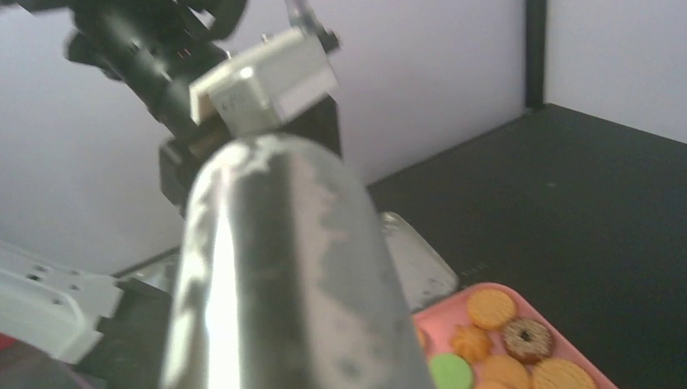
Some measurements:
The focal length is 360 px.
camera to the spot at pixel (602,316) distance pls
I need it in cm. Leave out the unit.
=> 35.2
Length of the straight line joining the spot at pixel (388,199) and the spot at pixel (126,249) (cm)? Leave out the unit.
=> 47.7
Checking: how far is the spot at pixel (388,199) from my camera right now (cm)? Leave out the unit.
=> 60.5
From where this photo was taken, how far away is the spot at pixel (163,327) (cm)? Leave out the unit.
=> 33.9
